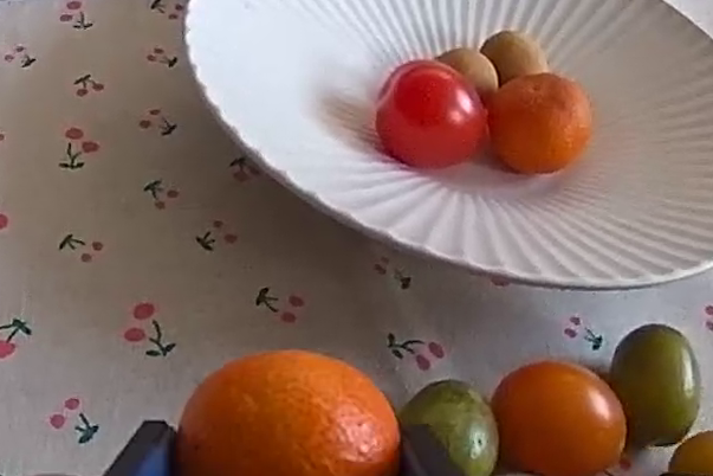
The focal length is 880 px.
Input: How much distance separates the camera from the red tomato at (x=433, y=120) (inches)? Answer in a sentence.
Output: The camera sees the red tomato at (x=433, y=120) at a depth of 11.1 inches.
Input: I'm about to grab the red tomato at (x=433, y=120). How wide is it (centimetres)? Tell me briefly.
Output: For the red tomato at (x=433, y=120), the width is 3.8 centimetres.
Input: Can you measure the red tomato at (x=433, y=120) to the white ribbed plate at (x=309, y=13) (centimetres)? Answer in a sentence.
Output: The actual distance between the red tomato at (x=433, y=120) and the white ribbed plate at (x=309, y=13) is close to 7.3 centimetres.
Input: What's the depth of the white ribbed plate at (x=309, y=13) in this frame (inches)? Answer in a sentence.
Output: The white ribbed plate at (x=309, y=13) is at a depth of 12.7 inches.
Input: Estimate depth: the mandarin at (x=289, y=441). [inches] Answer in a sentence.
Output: Seen from the camera, the mandarin at (x=289, y=441) lies at a depth of 5.1 inches.
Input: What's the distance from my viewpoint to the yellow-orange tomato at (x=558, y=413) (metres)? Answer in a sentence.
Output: From where the picture was taken, the yellow-orange tomato at (x=558, y=413) is about 0.210 metres away.
